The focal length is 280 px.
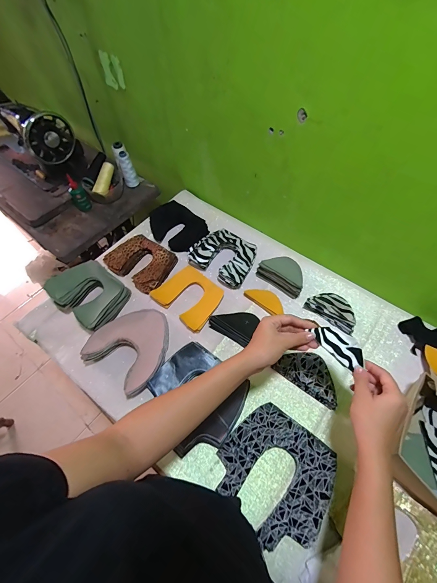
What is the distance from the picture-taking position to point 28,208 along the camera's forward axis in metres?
0.93

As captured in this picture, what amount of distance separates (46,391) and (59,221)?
92.6 cm

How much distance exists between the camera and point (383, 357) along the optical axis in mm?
630

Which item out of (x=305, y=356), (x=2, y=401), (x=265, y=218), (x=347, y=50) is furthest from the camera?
(x=2, y=401)

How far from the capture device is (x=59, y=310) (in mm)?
713

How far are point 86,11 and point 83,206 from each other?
0.50 metres

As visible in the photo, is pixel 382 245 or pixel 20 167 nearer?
pixel 382 245

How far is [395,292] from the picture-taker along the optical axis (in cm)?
64.6

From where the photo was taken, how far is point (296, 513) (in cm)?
46.7

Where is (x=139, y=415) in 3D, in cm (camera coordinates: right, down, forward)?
(-10.6, 16.6, 37.7)

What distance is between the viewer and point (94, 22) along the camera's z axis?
2.474 feet

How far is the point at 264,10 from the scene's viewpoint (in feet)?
1.49

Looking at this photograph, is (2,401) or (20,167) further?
(2,401)

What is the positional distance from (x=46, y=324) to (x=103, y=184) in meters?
0.47

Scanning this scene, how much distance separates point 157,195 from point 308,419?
2.660ft

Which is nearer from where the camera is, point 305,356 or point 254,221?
point 305,356

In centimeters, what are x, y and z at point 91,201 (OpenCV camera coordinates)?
(-40.8, -29.0, 90.8)

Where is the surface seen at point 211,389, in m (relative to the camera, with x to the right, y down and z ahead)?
(-0.010, 0.141, 0.405)

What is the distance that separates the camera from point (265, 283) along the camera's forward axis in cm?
73.0

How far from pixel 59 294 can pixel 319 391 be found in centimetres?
61.8

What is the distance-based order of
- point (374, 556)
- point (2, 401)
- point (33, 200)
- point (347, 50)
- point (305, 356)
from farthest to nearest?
1. point (2, 401)
2. point (33, 200)
3. point (305, 356)
4. point (347, 50)
5. point (374, 556)

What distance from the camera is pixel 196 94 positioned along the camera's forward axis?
67.5 centimetres

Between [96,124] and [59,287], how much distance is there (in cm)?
68.3
